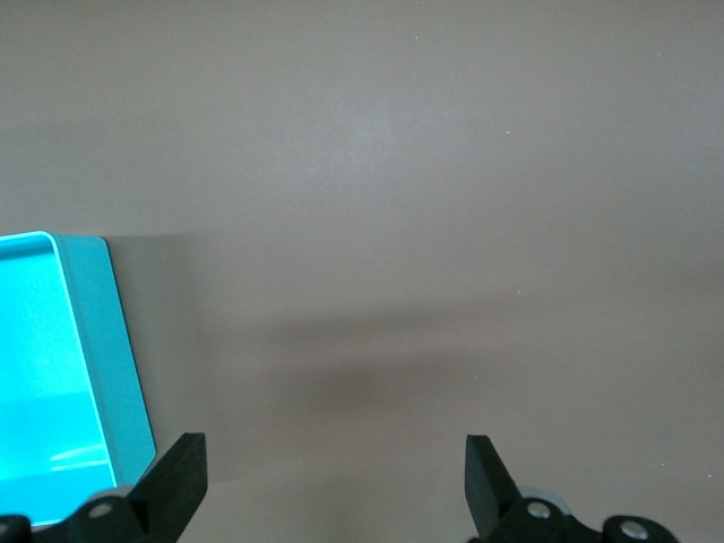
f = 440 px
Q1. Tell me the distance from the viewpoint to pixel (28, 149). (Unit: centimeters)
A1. 53.0cm

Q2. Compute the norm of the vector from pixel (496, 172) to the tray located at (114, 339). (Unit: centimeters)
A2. 50.3cm

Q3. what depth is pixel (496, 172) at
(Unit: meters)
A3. 0.527m

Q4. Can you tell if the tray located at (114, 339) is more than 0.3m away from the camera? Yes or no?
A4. yes

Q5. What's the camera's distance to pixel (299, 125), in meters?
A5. 0.522m

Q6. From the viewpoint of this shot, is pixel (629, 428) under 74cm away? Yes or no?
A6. yes

